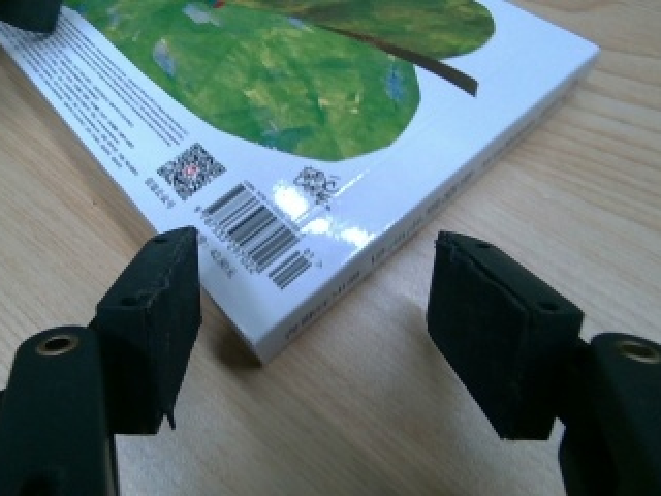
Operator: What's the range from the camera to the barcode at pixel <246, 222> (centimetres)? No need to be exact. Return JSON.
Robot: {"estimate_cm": 11}
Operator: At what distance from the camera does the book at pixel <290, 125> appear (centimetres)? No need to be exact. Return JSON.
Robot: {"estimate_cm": 13}
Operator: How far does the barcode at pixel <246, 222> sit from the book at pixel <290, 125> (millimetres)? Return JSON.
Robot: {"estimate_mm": 34}
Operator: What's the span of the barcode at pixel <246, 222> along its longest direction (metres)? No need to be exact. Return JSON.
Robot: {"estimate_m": 0.02}
